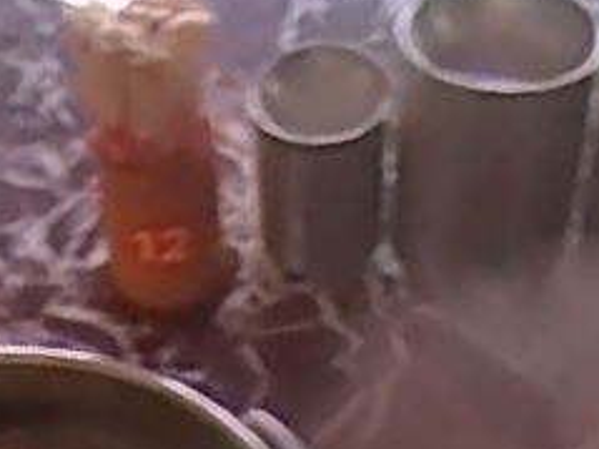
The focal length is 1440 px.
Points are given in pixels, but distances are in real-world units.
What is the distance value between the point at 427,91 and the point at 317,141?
0.074m

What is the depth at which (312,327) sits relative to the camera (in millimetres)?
936

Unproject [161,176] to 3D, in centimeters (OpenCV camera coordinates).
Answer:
(-8.6, -3.0, 89.6)

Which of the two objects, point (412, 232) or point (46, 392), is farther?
point (412, 232)

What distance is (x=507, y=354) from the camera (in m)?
0.955

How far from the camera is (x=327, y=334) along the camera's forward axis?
36.89 inches

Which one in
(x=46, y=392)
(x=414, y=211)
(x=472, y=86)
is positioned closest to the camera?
(x=46, y=392)

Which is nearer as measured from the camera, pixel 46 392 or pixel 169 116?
pixel 46 392

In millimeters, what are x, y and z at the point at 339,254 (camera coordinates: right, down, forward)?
(27, 20, 969)

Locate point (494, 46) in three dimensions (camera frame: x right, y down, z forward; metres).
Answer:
(0.120, -0.109, 0.909)

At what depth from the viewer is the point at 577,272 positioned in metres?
0.936

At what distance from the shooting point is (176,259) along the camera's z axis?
93.2 cm

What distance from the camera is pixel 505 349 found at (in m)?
0.958

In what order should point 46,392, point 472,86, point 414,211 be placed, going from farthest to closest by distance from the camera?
point 414,211
point 472,86
point 46,392

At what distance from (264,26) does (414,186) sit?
27.7 centimetres

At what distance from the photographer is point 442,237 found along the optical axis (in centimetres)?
94.7

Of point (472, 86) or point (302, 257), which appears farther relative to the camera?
point (302, 257)

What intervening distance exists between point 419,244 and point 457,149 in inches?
3.36

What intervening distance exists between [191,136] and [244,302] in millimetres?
122

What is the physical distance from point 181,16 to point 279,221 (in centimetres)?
19.6

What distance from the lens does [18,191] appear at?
3.317 ft

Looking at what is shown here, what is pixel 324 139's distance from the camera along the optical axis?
90.0cm

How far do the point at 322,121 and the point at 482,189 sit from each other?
109 mm
